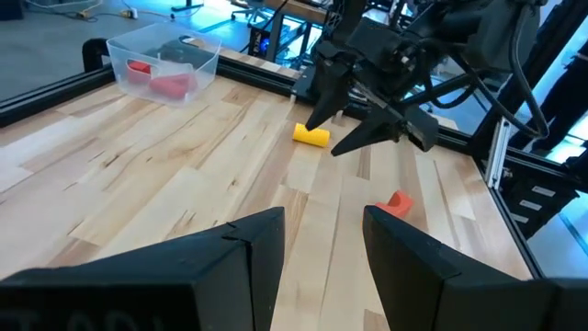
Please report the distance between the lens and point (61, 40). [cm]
Roughly 245.6 cm
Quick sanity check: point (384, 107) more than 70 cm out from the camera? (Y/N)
N
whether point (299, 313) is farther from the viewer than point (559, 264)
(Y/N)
N
